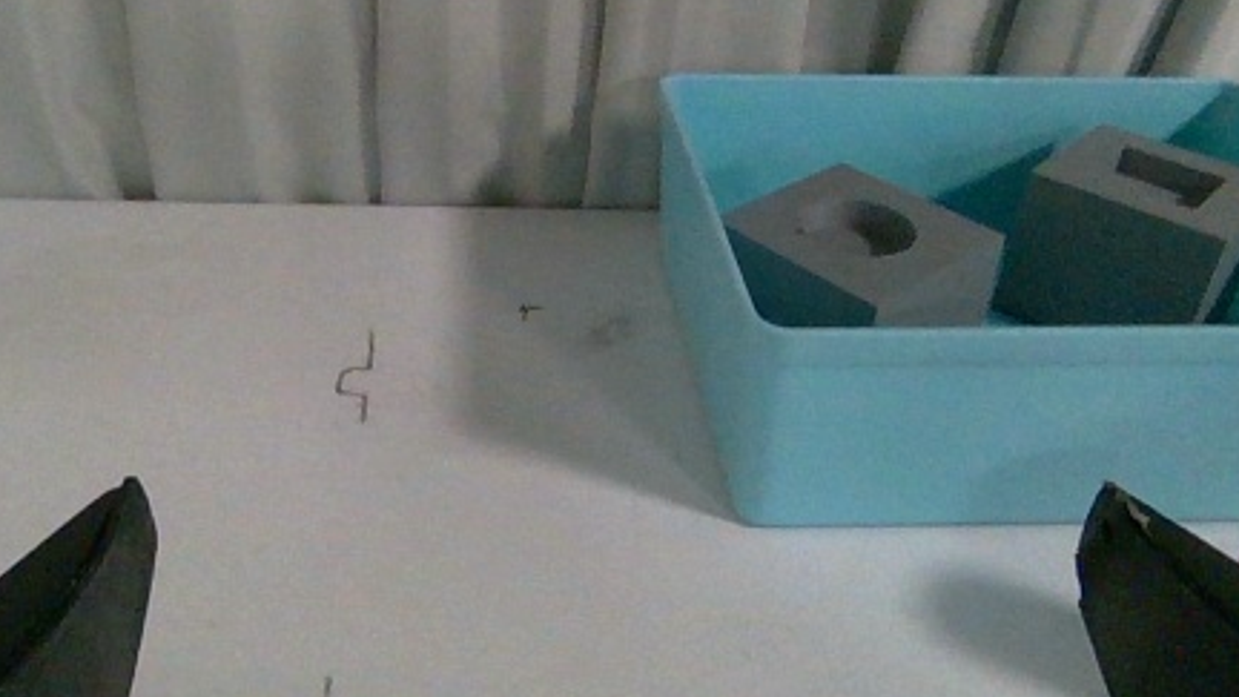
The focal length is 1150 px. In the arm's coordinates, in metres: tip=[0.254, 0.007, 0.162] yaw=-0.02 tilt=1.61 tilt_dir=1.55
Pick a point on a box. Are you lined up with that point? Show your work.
Box: pixel (784, 385)
Going straight down, the gripper lands: below the image
Error right in the image: about 0.106 m
Error up in the image: about 0.267 m
Image right, in the arm's axes = (cos(yaw), sin(yaw)) = (cos(-0.02), sin(-0.02)) = (1.000, -0.020)
Image up, in the arm's axes = (-sin(yaw), cos(yaw)) = (0.020, 1.000)
Move = error right * image right + error up * image up = 0.106 * (1.000, -0.020) + 0.267 * (0.020, 1.000) = (0.111, 0.265) m
Goal = tip + move = (0.254, 0.007) + (0.111, 0.265) = (0.365, 0.272) m
Length of the move = sqrt(0.111^2 + 0.265^2) = 0.287 m
Lined up (within 0.02 m)? 0.287 >= 0.02, so no
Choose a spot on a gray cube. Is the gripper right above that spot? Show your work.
Gray cube: pixel (841, 248)
Going straight down, the gripper lands: below the image
Error right in the image: about 0.156 m
Error up in the image: about 0.373 m
Image right, in the arm's axes = (cos(yaw), sin(yaw)) = (cos(-0.02), sin(-0.02)) = (1.000, -0.020)
Image up, in the arm's axes = (-sin(yaw), cos(yaw)) = (0.020, 1.000)
Move = error right * image right + error up * image up = 0.156 * (1.000, -0.020) + 0.373 * (0.020, 1.000) = (0.163, 0.370) m
Goal = tip + move = (0.254, 0.007) + (0.163, 0.370) = (0.417, 0.377) m
Length of the move = sqrt(0.163^2 + 0.370^2) = 0.404 m
Lined up (within 0.02 m)? 0.404 >= 0.02, so no
